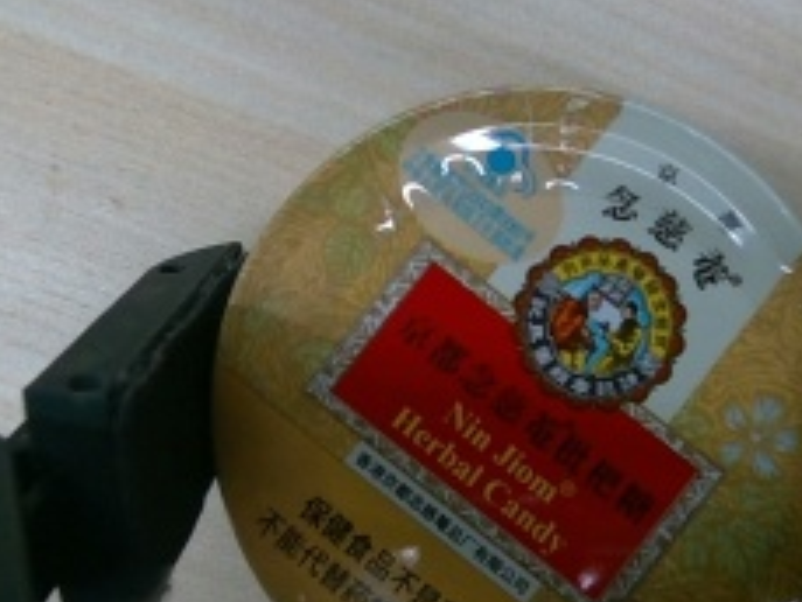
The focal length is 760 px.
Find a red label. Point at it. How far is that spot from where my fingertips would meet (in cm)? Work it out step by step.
Where the fingertips would meet: pixel (510, 289), depth ≈ 11.2 cm
Red label: pixel (569, 474), depth ≈ 7.1 cm
Ahead = object depth - fingertip depth = 7.1 - 11.2 = -4.1 cm
Right of the fingertips ≈ 0.2 cm
Down from the fingertips ≈ 1.5 cm
Distance = √(ahead² + right² + down²) = √((-4.1)² + 0.2² + 1.5²) = 4.4 cm
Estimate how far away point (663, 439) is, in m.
0.07
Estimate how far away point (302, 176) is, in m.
0.10
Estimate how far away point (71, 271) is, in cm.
10.5
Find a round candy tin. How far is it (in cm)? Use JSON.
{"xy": [537, 379], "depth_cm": 7.1}
